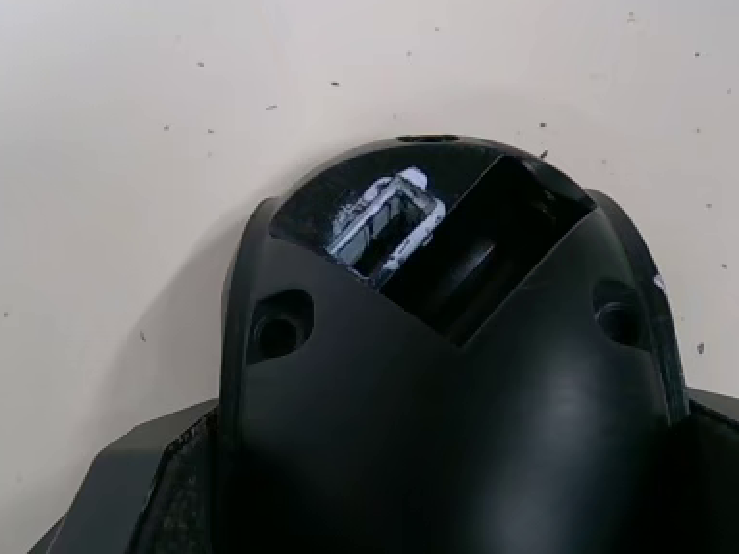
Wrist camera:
Input: Report the depth value at point (58,352). A rough figure will do.
Output: The camera is 4 inches from point (58,352).
Input: How far would I have to move to get from point (126,518) to point (391,108) in a straight line? A rough figure will do.
Output: The distance is about 3 inches.
Input: Is point (166,476) less than 4 inches away from where the picture was taken? Answer yes or no.
Output: yes
